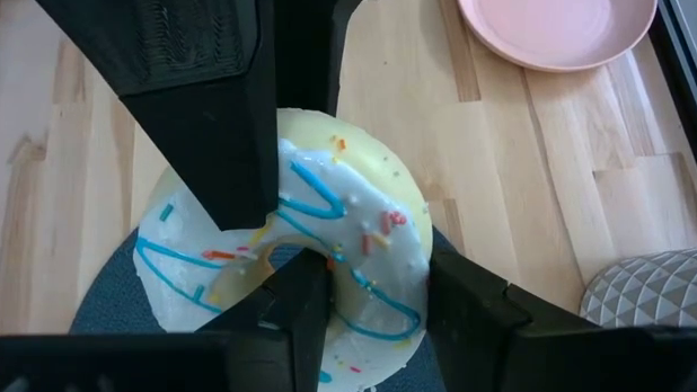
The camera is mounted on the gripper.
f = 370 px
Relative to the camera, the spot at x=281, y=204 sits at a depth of 8.4 cm.
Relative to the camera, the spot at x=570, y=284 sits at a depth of 31.8 cm.
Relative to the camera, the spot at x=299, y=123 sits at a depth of 8.4 cm.
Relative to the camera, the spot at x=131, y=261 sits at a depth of 32.7 cm.
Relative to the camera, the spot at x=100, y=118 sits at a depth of 37.0 cm.
